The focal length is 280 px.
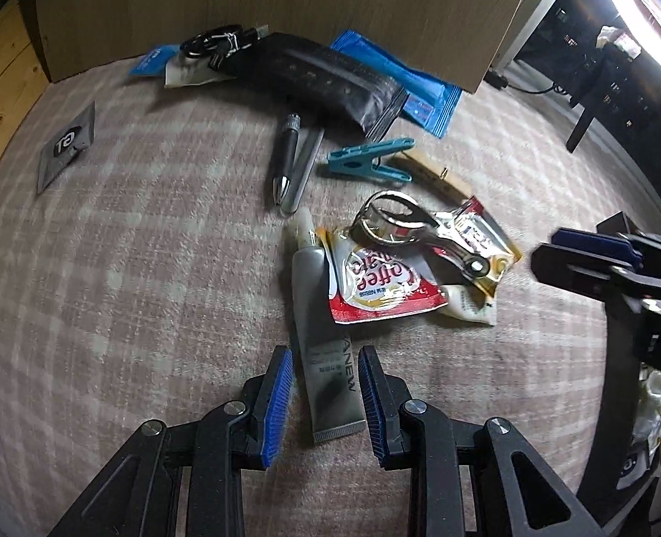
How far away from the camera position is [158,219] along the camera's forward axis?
0.138 meters

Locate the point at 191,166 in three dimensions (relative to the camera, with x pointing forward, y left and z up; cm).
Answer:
(15.0, 8.5, 6.3)

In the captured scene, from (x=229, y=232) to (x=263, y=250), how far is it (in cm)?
2.2

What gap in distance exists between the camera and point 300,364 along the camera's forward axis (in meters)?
0.129

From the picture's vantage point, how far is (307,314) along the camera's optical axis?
0.129 m

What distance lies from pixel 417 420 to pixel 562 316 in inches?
7.34

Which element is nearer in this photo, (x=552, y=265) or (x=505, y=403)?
(x=552, y=265)

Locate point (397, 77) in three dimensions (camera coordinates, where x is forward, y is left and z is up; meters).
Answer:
(0.189, -0.055, 0.158)

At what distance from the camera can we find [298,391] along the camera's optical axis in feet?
0.411

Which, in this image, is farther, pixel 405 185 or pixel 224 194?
pixel 405 185

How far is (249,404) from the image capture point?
7.8 centimetres

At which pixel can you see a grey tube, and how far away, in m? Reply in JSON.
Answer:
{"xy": [326, 358], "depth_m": 0.127}

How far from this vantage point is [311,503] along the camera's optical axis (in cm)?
10.8

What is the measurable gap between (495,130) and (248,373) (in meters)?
0.284

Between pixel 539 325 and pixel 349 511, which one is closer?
pixel 349 511

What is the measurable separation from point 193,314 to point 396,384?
0.100m

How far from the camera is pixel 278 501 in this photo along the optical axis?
4.16 inches

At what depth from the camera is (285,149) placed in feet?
0.505
